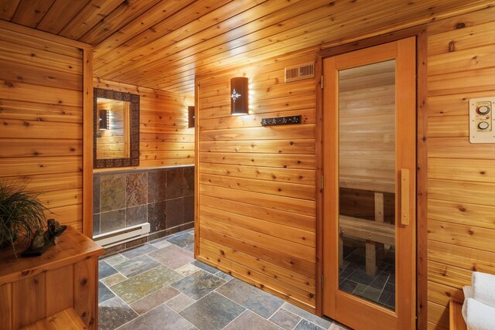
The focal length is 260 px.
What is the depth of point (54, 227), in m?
1.649
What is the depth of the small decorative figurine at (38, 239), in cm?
147.9
